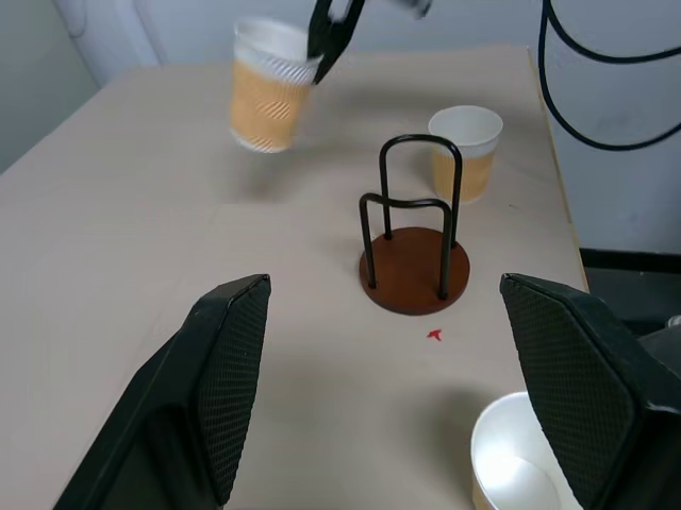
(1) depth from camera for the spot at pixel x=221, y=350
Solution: Approx. 7.0 centimetres
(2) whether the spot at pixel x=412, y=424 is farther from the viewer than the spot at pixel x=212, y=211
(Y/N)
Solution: N
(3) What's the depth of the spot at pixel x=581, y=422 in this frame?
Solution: Approx. 7.0 centimetres
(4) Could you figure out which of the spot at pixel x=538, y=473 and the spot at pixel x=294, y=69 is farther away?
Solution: The spot at pixel x=294, y=69
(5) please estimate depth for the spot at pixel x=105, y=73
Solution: Approx. 97.5 centimetres
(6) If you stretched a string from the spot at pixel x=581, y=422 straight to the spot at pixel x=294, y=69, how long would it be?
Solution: Approx. 32.0 centimetres
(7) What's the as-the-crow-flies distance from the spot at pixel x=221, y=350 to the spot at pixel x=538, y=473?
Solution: Approx. 27.5 centimetres
